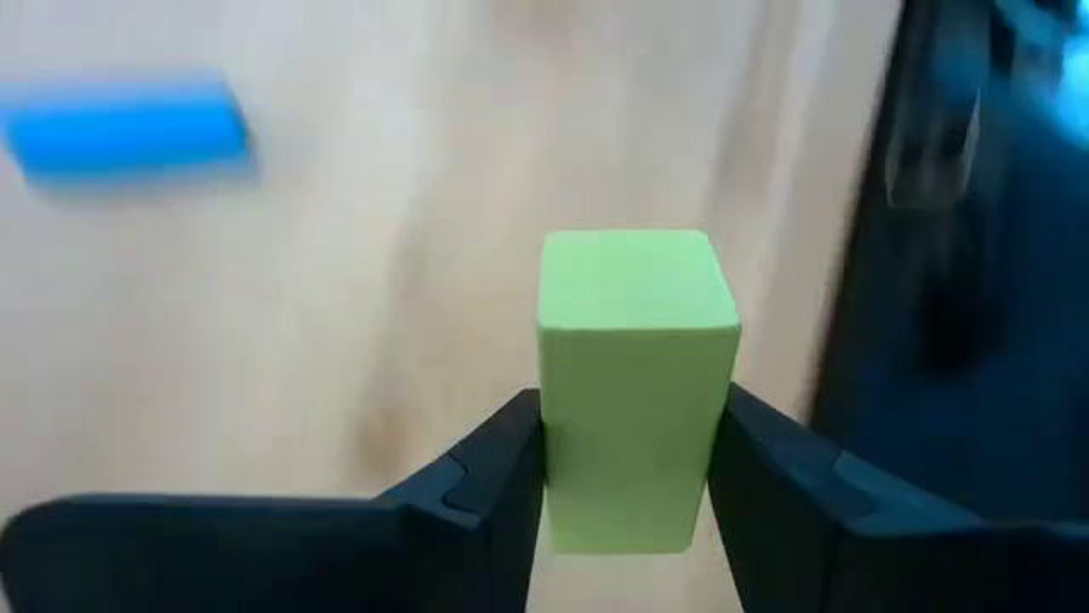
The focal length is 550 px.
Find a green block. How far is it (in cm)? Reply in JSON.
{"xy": [640, 326], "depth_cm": 7.7}
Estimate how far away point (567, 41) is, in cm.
27.3
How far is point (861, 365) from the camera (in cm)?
31.4
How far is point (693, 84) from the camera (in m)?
0.292
